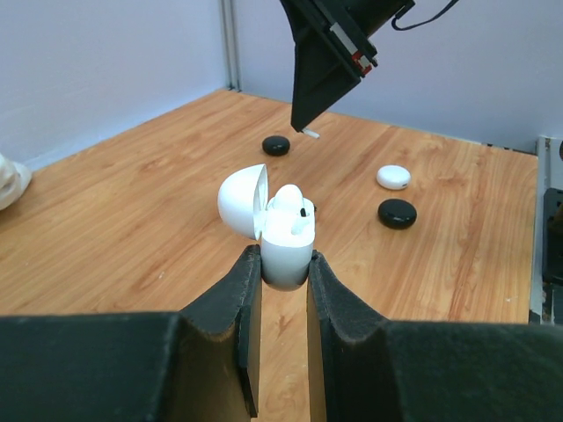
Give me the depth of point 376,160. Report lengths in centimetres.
57.9 cm
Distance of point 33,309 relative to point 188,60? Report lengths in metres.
0.645 m
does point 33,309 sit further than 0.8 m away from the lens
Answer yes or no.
no
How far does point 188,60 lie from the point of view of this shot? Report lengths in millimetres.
799 mm
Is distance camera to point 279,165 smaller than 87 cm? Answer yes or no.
yes
